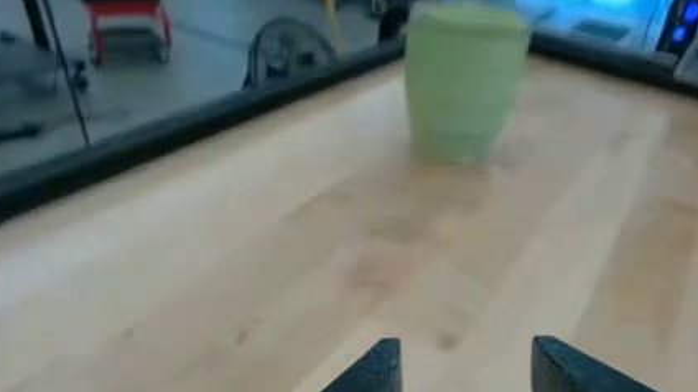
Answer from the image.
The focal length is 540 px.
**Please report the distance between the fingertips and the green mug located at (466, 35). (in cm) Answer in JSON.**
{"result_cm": 29}

